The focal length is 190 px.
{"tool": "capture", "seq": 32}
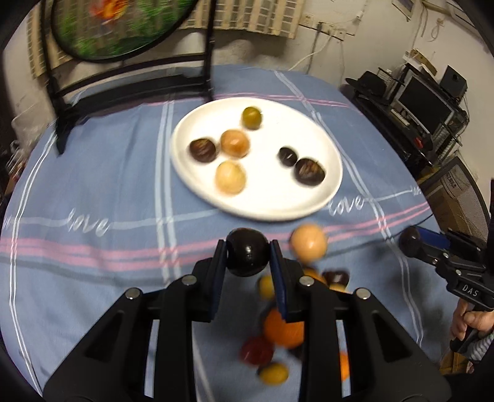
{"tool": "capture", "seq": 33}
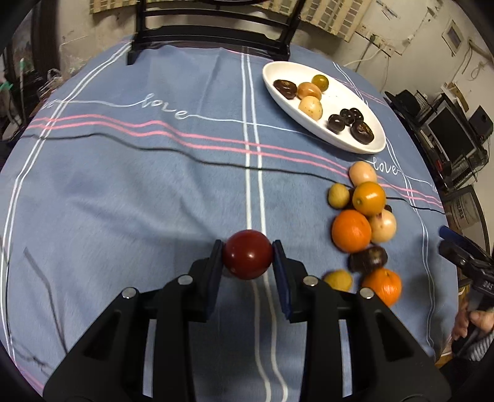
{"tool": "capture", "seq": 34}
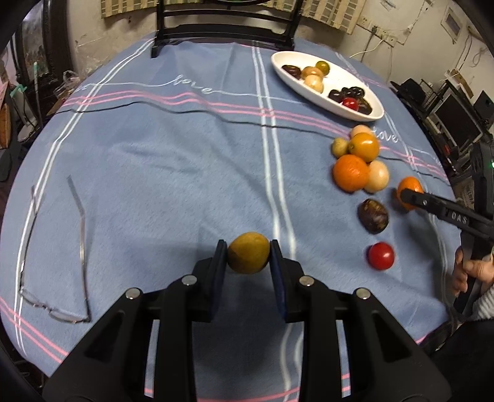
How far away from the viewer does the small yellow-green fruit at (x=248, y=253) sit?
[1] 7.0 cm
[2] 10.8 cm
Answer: [2]
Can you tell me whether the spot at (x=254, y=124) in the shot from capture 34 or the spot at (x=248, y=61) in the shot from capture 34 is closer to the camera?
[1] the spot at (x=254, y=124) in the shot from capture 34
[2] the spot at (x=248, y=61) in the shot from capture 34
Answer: [1]
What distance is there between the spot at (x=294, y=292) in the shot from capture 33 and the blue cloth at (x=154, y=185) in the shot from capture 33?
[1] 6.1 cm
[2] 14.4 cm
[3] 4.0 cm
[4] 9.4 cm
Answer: [2]
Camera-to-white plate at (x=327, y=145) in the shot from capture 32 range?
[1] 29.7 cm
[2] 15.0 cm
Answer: [1]
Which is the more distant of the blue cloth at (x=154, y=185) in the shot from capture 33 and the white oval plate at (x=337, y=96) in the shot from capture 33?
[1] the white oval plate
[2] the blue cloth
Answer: [1]
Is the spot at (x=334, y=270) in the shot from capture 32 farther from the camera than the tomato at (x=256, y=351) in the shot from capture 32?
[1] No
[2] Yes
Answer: [2]
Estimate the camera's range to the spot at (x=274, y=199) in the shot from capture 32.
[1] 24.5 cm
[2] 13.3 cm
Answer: [1]
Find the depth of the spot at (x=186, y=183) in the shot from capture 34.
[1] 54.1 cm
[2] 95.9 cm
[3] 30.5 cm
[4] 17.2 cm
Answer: [4]
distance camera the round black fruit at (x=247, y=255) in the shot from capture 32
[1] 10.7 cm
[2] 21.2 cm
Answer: [1]
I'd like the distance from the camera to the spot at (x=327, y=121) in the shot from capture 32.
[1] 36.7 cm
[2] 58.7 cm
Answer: [1]
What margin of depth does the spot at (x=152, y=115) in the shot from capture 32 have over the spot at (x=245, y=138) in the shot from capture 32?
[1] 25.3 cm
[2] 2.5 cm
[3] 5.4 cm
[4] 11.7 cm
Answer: [3]
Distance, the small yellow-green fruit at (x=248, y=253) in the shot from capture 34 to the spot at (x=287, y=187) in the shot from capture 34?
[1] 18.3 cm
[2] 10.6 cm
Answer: [2]
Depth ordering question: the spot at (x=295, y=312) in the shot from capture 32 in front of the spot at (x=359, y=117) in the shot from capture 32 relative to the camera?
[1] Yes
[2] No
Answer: [1]
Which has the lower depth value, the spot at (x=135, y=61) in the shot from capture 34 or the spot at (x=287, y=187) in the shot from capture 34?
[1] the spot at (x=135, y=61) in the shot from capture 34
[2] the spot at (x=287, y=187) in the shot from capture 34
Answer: [2]
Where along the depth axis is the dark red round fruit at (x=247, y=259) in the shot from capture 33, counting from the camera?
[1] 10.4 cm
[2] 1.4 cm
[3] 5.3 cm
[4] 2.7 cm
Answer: [1]
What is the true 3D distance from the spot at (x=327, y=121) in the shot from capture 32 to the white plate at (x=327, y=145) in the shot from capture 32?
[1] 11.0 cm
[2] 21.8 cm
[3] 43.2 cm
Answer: [1]
